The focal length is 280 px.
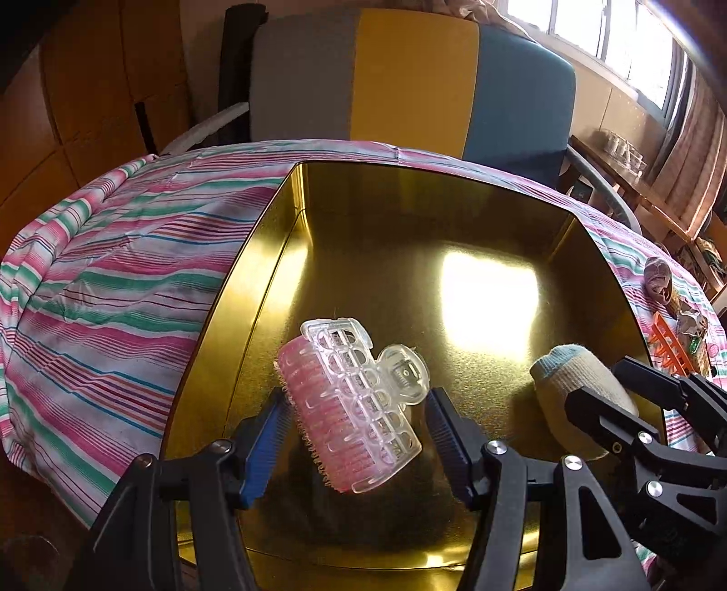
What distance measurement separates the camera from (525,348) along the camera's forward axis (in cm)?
17.4

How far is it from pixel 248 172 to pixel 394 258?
0.792 ft

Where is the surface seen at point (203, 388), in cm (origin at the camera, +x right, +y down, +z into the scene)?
(-7.1, 3.3, 11.3)

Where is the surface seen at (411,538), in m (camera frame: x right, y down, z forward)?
(0.028, 0.112, 0.107)

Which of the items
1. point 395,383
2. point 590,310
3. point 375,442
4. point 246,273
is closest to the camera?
point 375,442

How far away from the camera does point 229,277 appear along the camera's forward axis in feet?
0.43

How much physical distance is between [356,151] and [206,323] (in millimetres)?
331

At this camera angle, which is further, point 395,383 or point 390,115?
point 390,115

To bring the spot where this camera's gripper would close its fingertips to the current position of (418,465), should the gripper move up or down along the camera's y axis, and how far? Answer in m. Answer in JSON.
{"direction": "down", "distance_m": 0.043}

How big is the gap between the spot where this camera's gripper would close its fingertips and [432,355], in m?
0.06

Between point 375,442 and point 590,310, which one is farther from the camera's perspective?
point 590,310

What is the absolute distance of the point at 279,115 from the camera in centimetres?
74.6

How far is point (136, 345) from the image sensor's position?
16.4 centimetres

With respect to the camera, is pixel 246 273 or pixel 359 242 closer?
pixel 246 273

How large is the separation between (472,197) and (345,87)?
764 mm

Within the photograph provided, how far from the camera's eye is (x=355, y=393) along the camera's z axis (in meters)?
0.10

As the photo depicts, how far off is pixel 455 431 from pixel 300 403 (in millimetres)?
55

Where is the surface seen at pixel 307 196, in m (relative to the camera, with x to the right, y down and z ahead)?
(-0.045, -0.110, 0.233)

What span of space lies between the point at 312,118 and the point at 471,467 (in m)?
0.99

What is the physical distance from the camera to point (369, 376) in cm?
10.4

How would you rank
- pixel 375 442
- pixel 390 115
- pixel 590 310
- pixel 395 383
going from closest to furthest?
pixel 375 442 → pixel 395 383 → pixel 590 310 → pixel 390 115

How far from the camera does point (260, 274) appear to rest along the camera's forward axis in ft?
0.57

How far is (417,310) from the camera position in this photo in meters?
0.19

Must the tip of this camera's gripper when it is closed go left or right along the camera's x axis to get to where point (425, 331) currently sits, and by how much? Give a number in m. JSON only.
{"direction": "right", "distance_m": 0.044}

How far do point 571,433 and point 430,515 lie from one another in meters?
0.09

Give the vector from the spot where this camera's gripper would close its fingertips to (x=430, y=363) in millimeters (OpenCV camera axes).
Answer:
(44, -7, 35)

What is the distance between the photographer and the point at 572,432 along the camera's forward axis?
0.10 meters
